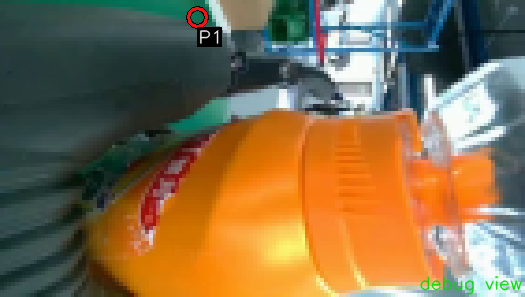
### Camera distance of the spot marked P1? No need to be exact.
Approximately 27 inches.

